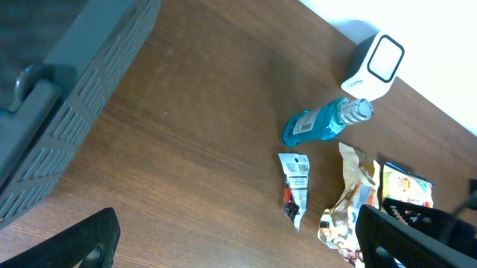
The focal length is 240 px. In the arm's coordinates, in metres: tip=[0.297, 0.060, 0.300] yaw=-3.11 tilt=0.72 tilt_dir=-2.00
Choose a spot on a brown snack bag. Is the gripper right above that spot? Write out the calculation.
Brown snack bag: at (337, 234)
Spot straight below the gripper: (166, 187)
Error right in the image ≈ 0.305 m
Error up in the image ≈ -0.085 m
Image right, in the arm's axes = (cos(yaw), sin(yaw)) = (cos(-3.11), sin(-3.11)) = (-1.000, -0.032)
Image up, in the arm's axes = (-sin(yaw), cos(yaw)) = (0.032, -1.000)
Move = error right * image right + error up * image up = 0.305 * (-1.000, -0.032) + (-0.085) * (0.032, -1.000) = (-0.308, 0.075) m
Goal = tip + move = (0.297, 0.060) + (-0.308, 0.075) = (-0.011, 0.135) m
Distance to move = sqrt((-0.308)^2 + 0.075^2) = 0.317 m
Lined up (within 0.02 m)? 0.317 >= 0.02, so no
